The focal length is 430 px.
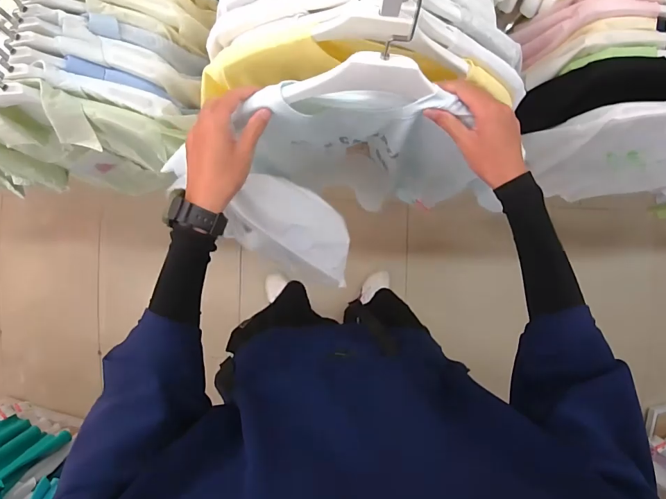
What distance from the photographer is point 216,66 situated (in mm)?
486

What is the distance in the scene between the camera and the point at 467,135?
16.39 inches

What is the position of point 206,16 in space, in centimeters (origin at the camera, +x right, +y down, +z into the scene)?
(-21.2, -38.9, 61.4)

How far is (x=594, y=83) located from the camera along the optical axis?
52.3 centimetres

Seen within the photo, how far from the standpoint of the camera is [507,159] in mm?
404

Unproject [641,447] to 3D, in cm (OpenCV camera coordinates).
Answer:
(26.6, 17.7, 26.6)

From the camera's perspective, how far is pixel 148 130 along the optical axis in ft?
1.626

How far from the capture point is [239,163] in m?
0.411

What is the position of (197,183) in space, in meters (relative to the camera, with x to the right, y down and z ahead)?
(-0.131, -0.063, 0.395)

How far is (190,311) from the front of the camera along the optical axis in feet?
1.374

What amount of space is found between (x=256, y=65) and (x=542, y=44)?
18.41 inches

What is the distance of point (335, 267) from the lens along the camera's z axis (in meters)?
0.580

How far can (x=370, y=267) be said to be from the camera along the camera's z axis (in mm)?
1511

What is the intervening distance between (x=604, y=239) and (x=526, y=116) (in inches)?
52.53
